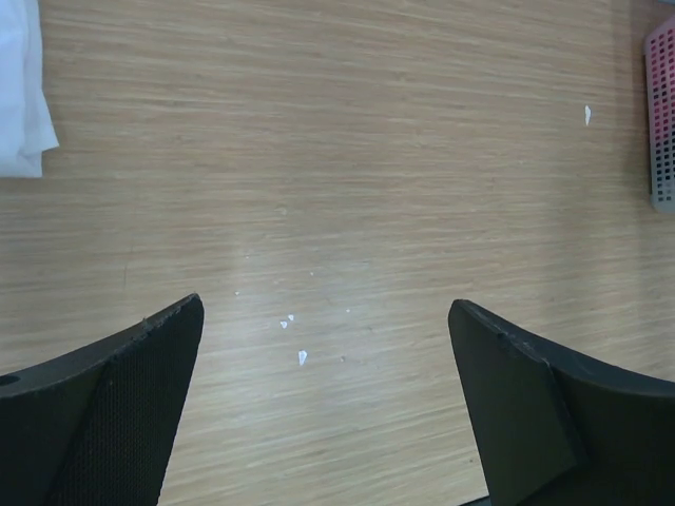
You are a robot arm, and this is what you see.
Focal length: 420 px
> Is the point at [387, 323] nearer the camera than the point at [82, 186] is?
Nope
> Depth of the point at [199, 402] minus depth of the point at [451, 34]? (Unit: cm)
-10.6 centimeters
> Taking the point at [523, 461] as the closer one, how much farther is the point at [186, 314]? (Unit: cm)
3.7 centimeters
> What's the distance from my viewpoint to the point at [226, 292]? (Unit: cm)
41.6 centimeters
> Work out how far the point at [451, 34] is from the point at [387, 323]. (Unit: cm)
36.6 centimeters
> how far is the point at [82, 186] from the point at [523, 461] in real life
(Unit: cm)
40.3 centimeters
